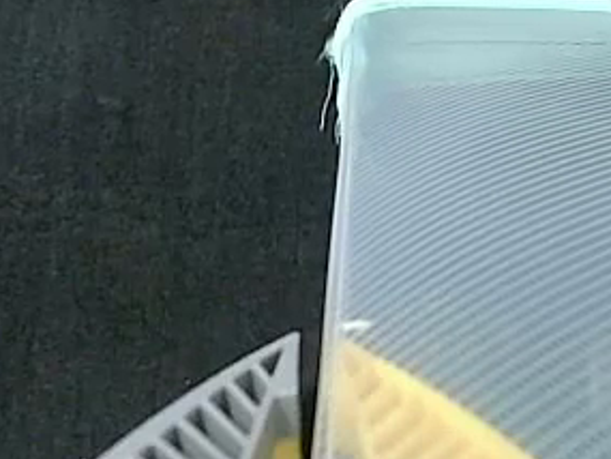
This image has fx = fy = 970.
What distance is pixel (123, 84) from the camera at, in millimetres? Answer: roughly 232 mm
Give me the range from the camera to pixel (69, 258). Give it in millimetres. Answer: roughly 233 mm
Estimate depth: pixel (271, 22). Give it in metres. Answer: roughly 0.230 m
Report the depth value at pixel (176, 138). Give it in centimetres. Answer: roughly 23.1 cm
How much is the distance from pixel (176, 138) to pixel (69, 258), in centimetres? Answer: roughly 3.8 cm
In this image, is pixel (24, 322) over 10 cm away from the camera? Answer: yes
